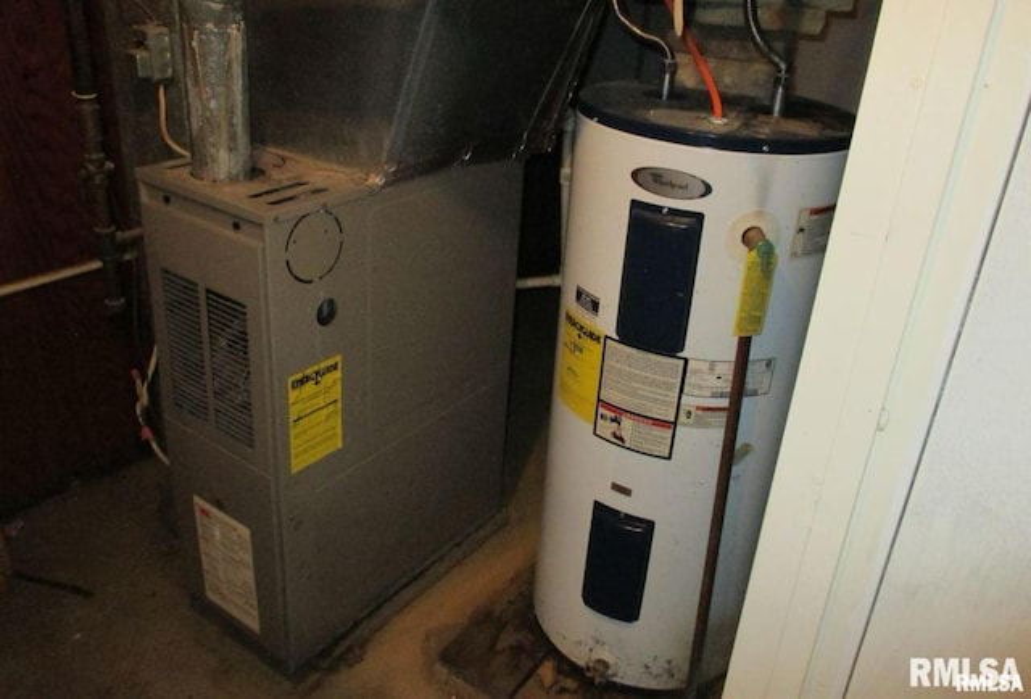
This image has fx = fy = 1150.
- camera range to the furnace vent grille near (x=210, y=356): 2.2 m.
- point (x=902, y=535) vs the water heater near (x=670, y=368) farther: The water heater near (x=670, y=368).
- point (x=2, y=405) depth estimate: 2.7 m.
